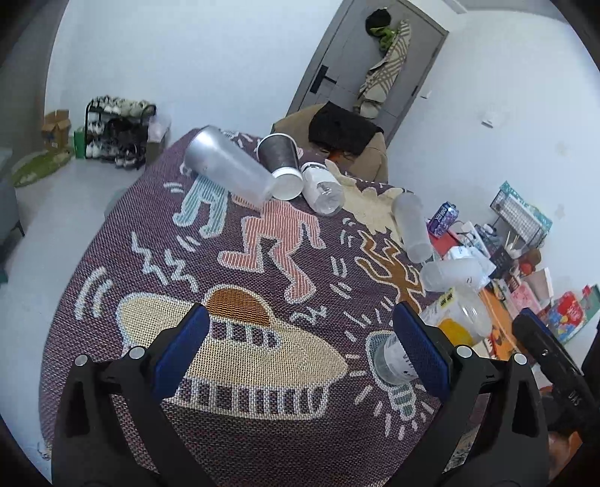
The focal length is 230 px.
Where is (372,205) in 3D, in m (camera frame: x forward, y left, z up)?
(0.581, -0.192, 0.092)

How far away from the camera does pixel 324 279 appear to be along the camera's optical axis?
309 millimetres

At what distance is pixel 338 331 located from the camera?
252 mm

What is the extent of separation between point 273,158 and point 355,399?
15.72 inches

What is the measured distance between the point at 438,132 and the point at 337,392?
1667 mm

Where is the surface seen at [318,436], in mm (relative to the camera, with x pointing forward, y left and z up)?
(152, -16, -177)

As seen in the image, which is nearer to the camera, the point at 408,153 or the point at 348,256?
the point at 348,256

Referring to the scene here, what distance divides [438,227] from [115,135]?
213.0cm

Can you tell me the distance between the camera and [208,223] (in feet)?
0.980

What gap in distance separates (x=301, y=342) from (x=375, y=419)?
123 millimetres

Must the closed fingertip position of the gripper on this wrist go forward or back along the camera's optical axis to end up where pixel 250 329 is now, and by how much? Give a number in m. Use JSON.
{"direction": "forward", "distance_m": 0.083}

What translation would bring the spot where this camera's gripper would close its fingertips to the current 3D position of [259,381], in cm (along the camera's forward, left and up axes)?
(4.7, 3.6, -9.2)

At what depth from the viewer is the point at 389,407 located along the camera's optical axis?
7.62 inches

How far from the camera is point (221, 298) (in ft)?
0.738

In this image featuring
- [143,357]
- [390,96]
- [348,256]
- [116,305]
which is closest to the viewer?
[143,357]

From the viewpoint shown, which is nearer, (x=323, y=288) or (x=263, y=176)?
(x=323, y=288)

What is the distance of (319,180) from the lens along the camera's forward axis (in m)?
0.412

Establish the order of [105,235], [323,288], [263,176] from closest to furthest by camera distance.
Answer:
[105,235] < [323,288] < [263,176]

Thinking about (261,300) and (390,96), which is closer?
(261,300)

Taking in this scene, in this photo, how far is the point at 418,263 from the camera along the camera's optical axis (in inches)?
17.98

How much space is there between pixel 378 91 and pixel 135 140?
185.3 centimetres

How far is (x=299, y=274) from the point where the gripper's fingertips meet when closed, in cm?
16.5

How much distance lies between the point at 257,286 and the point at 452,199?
130.4 cm

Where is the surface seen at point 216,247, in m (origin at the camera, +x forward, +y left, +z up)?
(0.276, 0.105, -0.009)

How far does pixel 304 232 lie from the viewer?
1.225ft

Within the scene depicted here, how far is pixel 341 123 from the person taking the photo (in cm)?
98.2

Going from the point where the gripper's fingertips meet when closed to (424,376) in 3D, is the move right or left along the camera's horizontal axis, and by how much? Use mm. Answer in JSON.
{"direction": "right", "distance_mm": 51}
